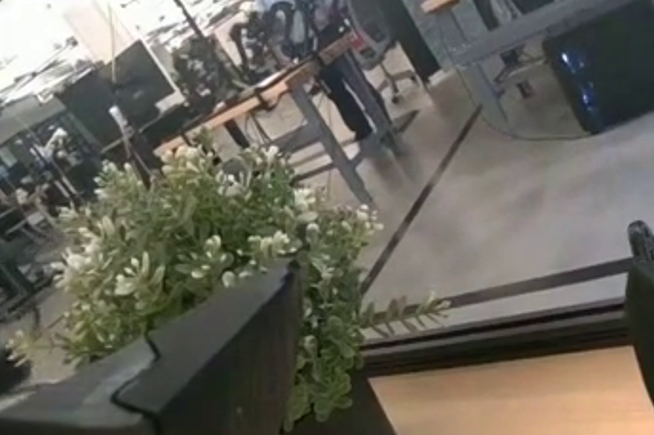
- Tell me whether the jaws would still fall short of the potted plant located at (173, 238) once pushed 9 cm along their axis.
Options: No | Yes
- Yes
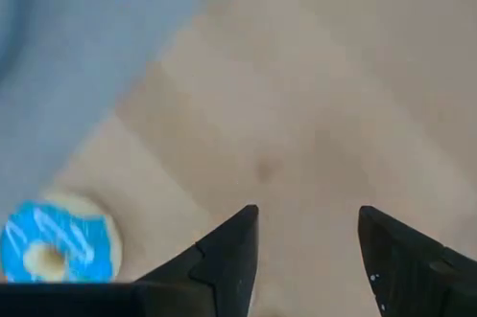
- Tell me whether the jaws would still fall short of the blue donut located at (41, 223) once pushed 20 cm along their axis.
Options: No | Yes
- No
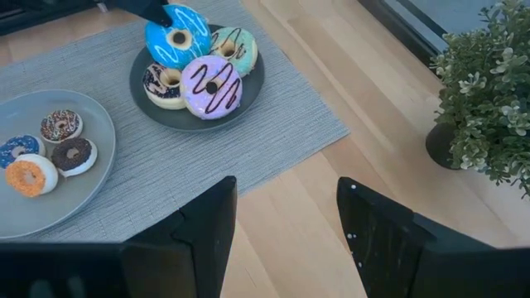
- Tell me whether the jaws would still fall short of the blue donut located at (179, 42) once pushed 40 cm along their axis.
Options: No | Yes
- No
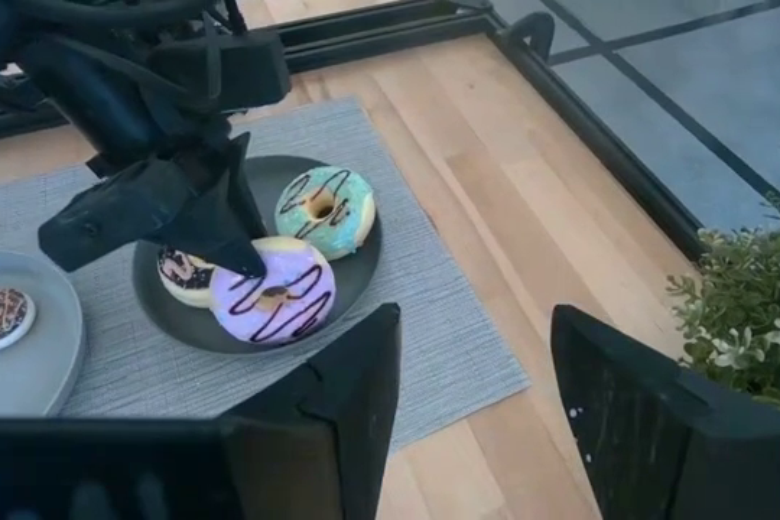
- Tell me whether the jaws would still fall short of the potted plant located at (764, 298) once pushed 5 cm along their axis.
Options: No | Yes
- Yes
